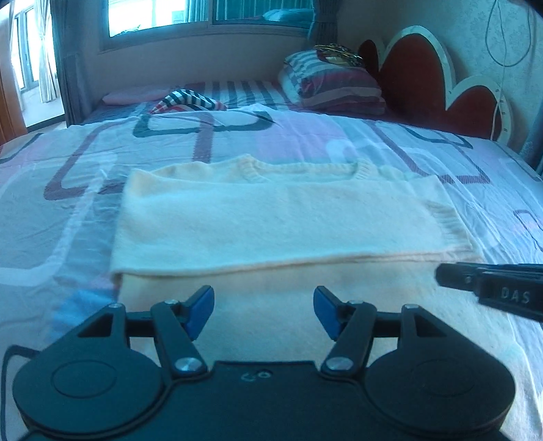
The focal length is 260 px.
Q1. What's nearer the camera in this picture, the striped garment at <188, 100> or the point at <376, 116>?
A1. The striped garment at <188, 100>.

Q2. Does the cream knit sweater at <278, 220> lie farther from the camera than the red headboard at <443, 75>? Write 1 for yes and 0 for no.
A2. 0

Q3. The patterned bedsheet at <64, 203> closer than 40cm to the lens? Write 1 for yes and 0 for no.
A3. 1

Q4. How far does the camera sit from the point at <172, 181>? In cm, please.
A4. Depth: 27.2cm.

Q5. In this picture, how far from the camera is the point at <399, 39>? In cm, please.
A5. Around 113.4cm.

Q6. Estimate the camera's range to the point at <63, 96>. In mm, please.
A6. Close to 1299mm.

